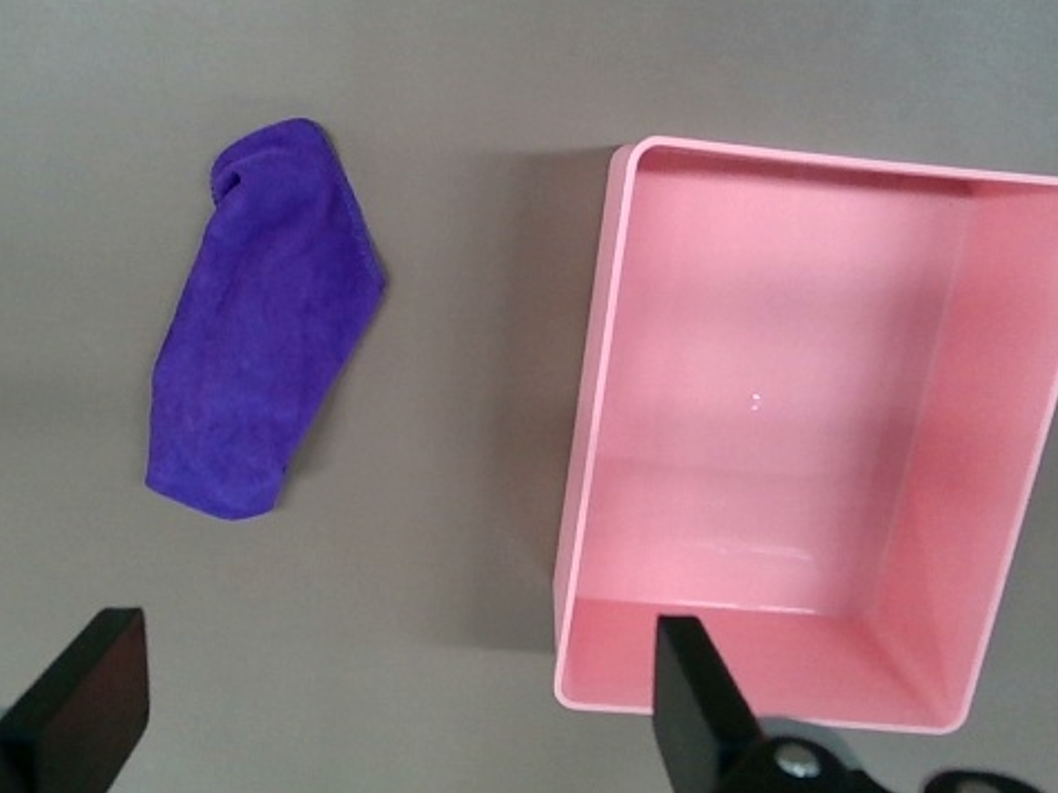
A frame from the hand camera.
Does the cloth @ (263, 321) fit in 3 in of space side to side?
no
